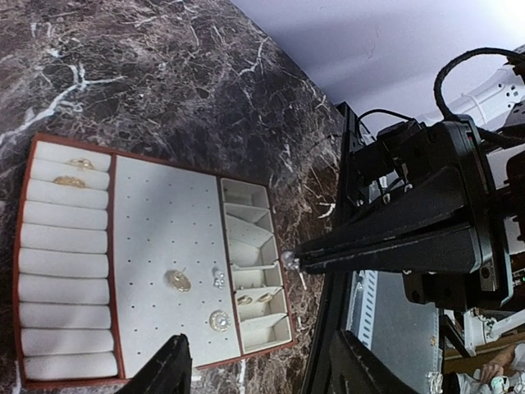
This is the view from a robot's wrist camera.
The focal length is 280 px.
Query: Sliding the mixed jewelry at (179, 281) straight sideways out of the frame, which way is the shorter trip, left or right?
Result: left
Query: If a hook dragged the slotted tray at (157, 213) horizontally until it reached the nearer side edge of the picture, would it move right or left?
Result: left
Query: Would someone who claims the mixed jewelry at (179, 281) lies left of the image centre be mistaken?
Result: no
